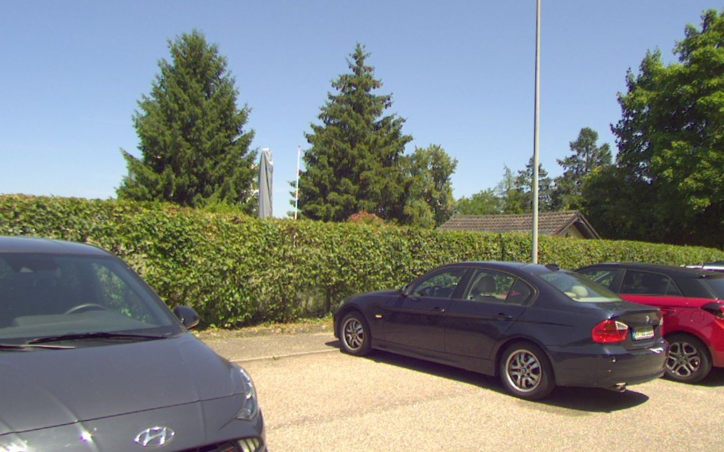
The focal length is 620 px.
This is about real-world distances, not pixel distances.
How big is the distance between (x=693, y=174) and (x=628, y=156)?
18.9ft

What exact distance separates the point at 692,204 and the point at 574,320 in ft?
95.5

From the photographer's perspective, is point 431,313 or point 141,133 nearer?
point 431,313

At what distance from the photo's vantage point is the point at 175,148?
31.0 metres

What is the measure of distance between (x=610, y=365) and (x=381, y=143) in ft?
88.9

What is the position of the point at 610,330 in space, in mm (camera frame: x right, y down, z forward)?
(2457, 1005, 6195)

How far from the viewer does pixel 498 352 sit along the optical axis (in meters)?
6.94

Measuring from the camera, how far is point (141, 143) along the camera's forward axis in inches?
1250

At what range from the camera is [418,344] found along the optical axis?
782 centimetres

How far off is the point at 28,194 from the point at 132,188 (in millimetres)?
24022

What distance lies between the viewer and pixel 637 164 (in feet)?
119

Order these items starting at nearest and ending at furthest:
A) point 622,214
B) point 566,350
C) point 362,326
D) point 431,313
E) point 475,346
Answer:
1. point 566,350
2. point 475,346
3. point 431,313
4. point 362,326
5. point 622,214

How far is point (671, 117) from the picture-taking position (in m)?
33.4

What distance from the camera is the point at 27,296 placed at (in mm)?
4032

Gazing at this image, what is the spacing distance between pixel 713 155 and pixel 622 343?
27.9 m

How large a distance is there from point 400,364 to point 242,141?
26.5 m

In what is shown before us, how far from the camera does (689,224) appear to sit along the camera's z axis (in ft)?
122

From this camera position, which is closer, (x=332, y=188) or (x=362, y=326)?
(x=362, y=326)

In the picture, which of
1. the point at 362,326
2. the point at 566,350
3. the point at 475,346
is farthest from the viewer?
the point at 362,326

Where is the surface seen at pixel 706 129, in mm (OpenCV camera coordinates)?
(17551, -4686, 32789)

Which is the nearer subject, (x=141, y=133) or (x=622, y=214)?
(x=141, y=133)

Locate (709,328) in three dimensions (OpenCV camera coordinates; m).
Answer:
(4.41, 1.26, 8.01)

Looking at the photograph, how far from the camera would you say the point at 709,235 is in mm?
33653
